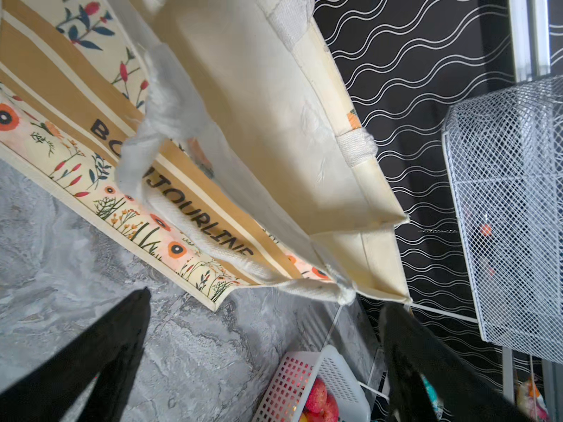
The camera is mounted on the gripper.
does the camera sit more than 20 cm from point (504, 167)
Yes.
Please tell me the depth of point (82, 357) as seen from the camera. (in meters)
0.061 m.
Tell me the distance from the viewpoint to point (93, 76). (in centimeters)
15.8 cm.
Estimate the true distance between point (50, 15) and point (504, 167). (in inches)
17.6 in.
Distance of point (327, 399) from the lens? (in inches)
20.5 in.
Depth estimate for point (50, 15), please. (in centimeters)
13.3 cm.
